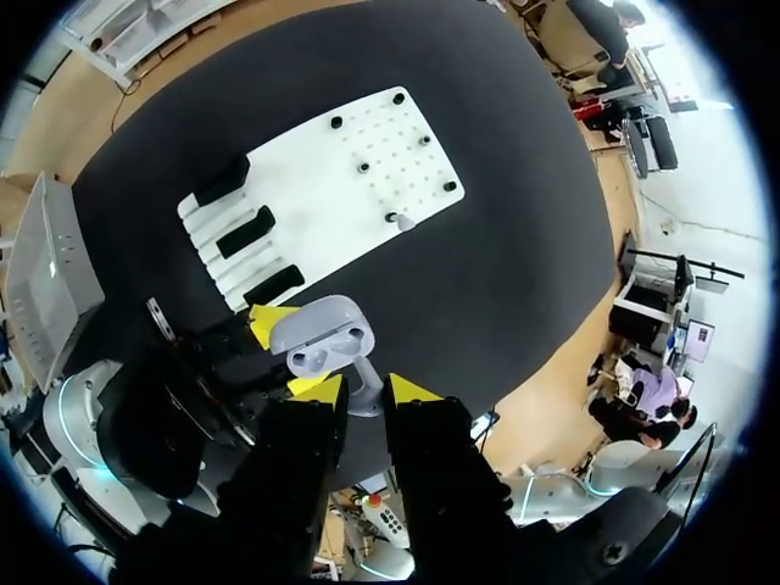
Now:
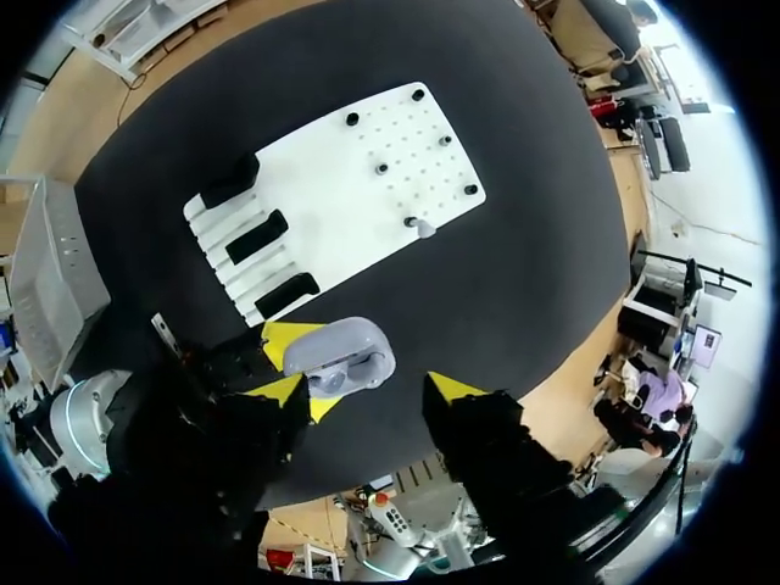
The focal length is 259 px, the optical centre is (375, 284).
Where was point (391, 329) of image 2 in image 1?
[374, 319]
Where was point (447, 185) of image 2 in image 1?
[427, 183]
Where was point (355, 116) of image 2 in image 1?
[339, 119]
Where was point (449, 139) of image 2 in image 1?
[428, 139]
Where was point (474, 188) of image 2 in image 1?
[453, 185]
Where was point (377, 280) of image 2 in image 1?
[360, 274]
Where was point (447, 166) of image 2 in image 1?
[427, 165]
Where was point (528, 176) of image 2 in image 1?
[507, 173]
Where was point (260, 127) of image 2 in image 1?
[250, 130]
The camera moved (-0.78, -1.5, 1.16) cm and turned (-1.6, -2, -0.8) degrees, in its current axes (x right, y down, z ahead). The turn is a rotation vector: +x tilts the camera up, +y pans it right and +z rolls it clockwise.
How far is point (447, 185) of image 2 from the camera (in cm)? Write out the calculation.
Same point in image 1: (427, 183)
Lens distortion: too large to triangulate
Depth by eye ≈ 25.4 cm
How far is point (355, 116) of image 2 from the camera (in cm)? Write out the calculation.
Same point in image 1: (339, 119)
Lens distortion: too large to triangulate
Depth by eye ≈ 21.0 cm
